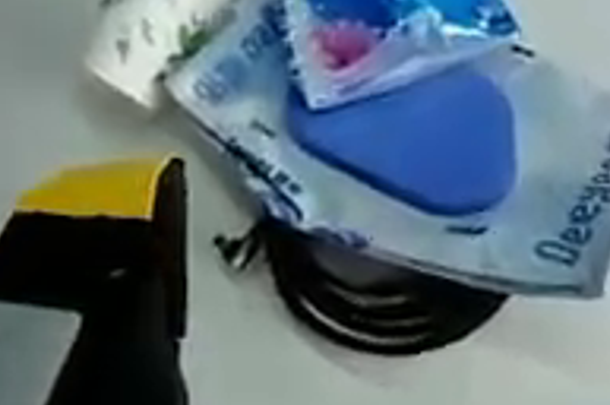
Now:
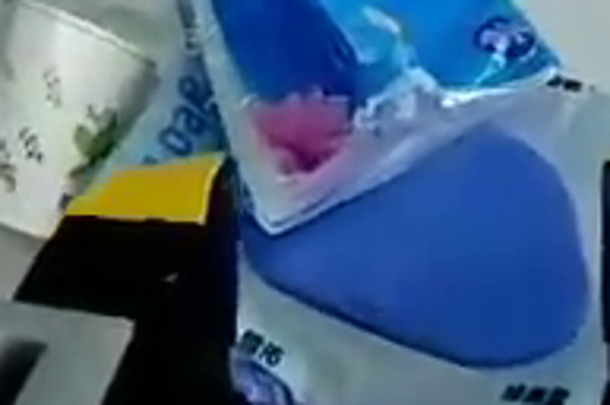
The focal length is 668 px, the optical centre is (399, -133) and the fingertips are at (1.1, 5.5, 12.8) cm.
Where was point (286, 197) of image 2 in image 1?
[327, 83]
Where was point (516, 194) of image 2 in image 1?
[479, 109]
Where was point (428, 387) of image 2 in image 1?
[397, 220]
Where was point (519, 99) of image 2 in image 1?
[490, 50]
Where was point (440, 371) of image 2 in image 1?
[407, 213]
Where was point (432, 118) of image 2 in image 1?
[434, 47]
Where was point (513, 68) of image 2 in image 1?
[492, 30]
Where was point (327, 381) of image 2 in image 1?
[328, 209]
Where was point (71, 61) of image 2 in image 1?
out of view
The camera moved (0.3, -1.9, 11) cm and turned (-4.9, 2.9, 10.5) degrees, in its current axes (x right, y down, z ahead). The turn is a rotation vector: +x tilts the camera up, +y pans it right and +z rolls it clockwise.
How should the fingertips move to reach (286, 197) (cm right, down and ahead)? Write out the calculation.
In image 1: (327, 83)
Lens distortion: too large to triangulate
Depth ≈ 17.3 cm
Right of the camera ≈ -3.3 cm
Down from the camera ≈ 9.5 cm
Offset = (right, down, depth) - fingertips = (-3.3, 9.5, 17.3) - (1.1, 5.5, 12.8) = (-4.4, 4.0, 4.5) cm
Between the fingers? no
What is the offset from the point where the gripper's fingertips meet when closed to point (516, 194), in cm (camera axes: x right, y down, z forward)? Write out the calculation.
In image 1: (479, 109)
Lens distortion: too large to triangulate
Depth ≈ 16.8 cm
Right of the camera ≈ 3.3 cm
Down from the camera ≈ 9.1 cm
Offset = (right, down, depth) - fingertips = (3.3, 9.1, 16.8) - (1.1, 5.5, 12.8) = (2.2, 3.6, 4.0) cm
Between the fingers? no
